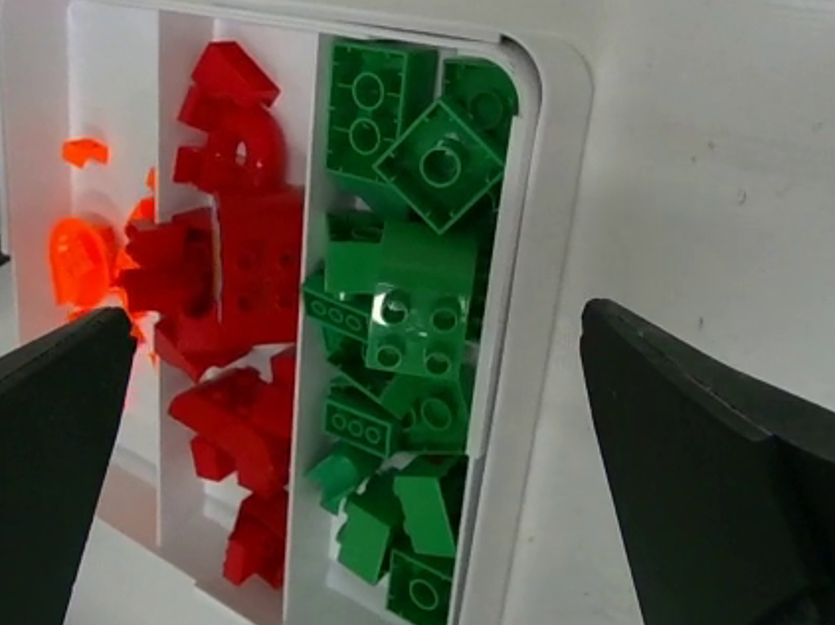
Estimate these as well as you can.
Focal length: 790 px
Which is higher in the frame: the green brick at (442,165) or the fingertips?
In the frame, the green brick at (442,165) appears higher than the fingertips.
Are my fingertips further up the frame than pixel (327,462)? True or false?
True.
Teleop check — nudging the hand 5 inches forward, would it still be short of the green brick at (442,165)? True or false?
False
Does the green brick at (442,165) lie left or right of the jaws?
Hmm, right.
